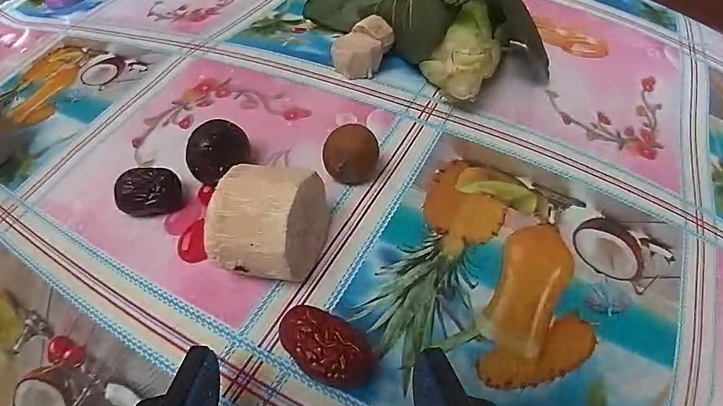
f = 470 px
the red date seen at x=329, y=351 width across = 2 centimeters
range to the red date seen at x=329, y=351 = 13 centimeters
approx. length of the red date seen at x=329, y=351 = 3 centimeters
